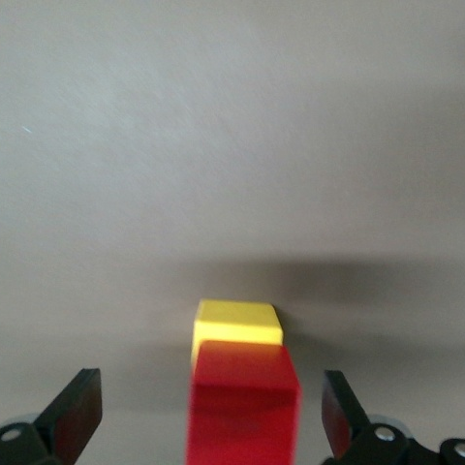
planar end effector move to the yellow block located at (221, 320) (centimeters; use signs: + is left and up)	(+0, +1)
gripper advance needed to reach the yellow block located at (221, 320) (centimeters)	5
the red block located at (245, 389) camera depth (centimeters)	17
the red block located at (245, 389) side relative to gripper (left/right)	right
